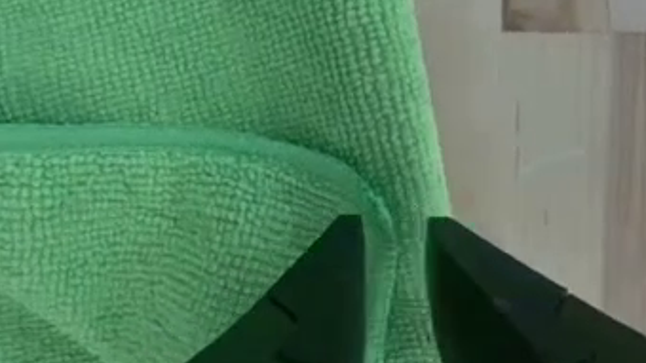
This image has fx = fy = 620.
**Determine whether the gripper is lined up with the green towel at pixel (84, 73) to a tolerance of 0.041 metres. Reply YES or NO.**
NO

